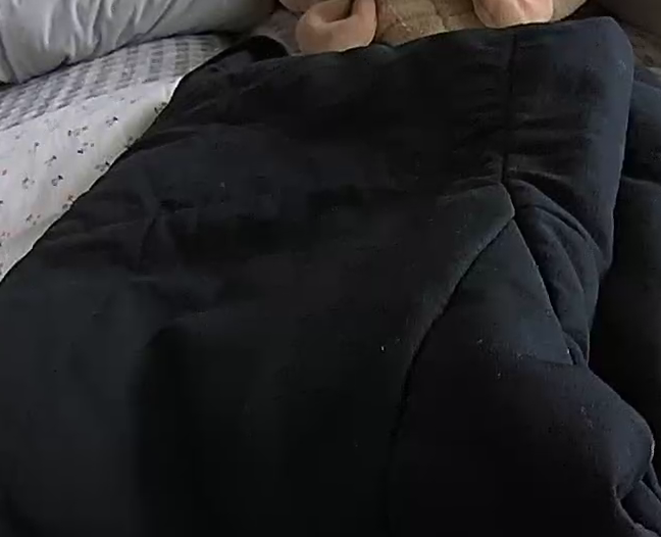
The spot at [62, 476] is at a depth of 14 centimeters.
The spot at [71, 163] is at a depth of 49 centimeters.
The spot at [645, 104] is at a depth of 22 centimeters.
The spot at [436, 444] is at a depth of 10 centimeters.
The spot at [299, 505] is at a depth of 11 centimeters.
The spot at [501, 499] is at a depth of 9 centimeters.
